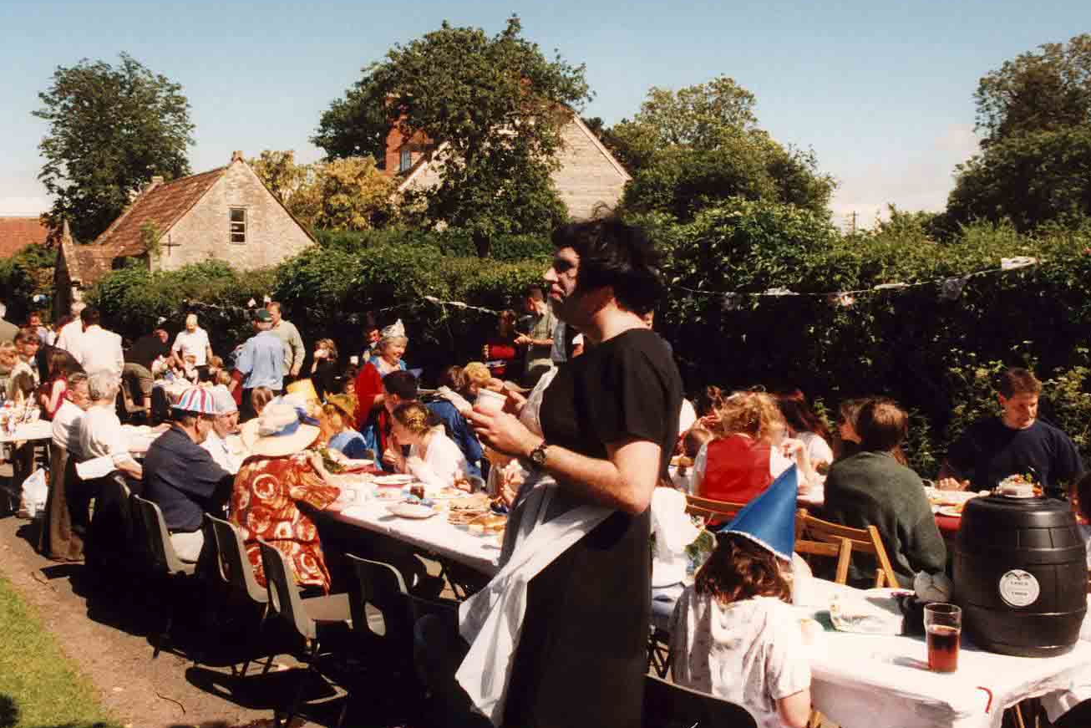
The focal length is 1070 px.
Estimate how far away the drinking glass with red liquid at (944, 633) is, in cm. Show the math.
Edges: (942, 602), (942, 673)
Physical size ≈ 22.0 cm
Size in pixels = 673 − 602 = 71 px
Distance = focal length × physical size ÷ size in pixels = 1070 × 22.0 ÷ 71 = 331.5 cm
